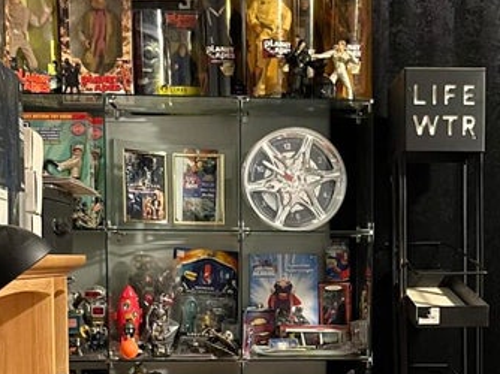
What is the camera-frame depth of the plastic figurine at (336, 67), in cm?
285.4
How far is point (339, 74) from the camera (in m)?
2.824
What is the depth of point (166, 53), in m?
2.695
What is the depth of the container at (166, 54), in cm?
274.0
